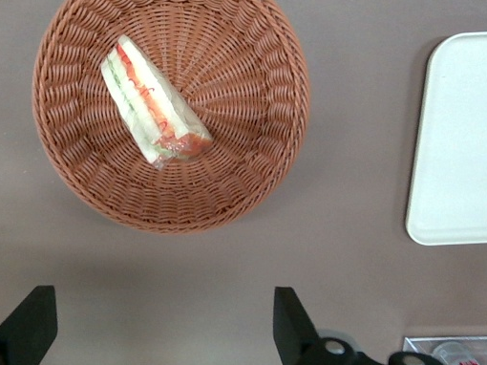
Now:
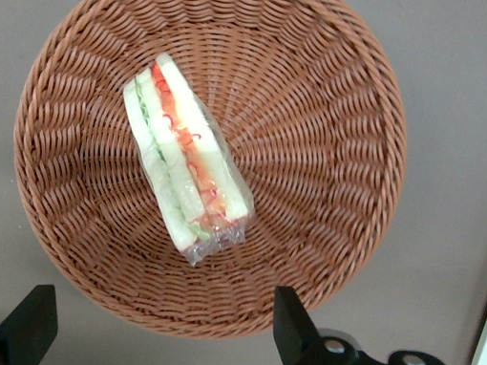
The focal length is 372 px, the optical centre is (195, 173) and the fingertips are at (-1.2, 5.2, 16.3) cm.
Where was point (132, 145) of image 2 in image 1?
[115, 106]
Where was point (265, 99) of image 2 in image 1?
[203, 53]
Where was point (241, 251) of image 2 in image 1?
[212, 168]
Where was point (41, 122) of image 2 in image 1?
[49, 102]
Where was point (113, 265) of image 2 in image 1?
[121, 194]
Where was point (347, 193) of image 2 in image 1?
[278, 110]
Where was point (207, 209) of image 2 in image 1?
[163, 134]
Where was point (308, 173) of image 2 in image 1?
[248, 101]
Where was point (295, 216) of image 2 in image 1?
[246, 135]
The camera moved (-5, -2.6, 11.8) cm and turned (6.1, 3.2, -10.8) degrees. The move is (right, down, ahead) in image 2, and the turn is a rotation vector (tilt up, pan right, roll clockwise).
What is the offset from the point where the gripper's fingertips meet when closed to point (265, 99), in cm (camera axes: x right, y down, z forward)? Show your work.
In image 1: (203, 53)
Lens distortion: small
With the camera's turn undone = (203, 53) rotated by (-6.1, -3.2, 10.8) degrees = (200, 97)
Shift in x = 200 − 265 = -65 px
Pixels from centre = 200 − 195 = 5 px
Depth = (focal length × move right − pixels from centre × move ahead) ÷ shift = (372 × (-5) − 5 × 11.8) ÷ (-65) = (-1860 − 59) ÷ (-65) = -1919 ÷ (-65) = 29.5 cm
Right of the camera = (x − centre x) × depth ÷ focal length = (265 − 195) × 29.5 ÷ 372 = 5.6 cm
Down from the camera = (y − centre y) × depth ÷ focal length = (99 − 173) × 29.5 ÷ 372 = -5.9 cm
From the fingertips = (right, down, depth) − fingertips = (5.6, -5.9, 29.5) − (-1.2, 5.2, 16.3) = (6.8, -11.1, 13.2) cm
Between the fingers? no
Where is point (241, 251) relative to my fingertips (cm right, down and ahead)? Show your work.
In image 1: (212, 168)
Lens distortion: small
With the camera's turn undone = (212, 168) rotated by (-6.1, -3.2, 10.8) degrees = (188, 209)
Shift in x = 188 − 241 = -53 px
Pixels from centre = 188 − 195 = -7 px
Depth = (focal length × move right − pixels from centre × move ahead) ÷ shift = (372 × (-5) − (-7) × 11.8) ÷ (-53) = (-1860 − (-82.6)) ÷ (-53) = -1777.4 ÷ (-53) = 33.5 cm
Right of the camera = (x − centre x) × depth ÷ focal length = (241 − 195) × 33.5 ÷ 372 = 4.1 cm
Down from the camera = (y − centre y) × depth ÷ focal length = (251 − 173) × 33.5 ÷ 372 = 7.0 cm
From the fingertips = (right, down, depth) − fingertips = (4.1, 7.0, 33.5) − (-1.2, 5.2, 16.3) = (5.3, 1.8, 17.2) cm
Between the fingers? no
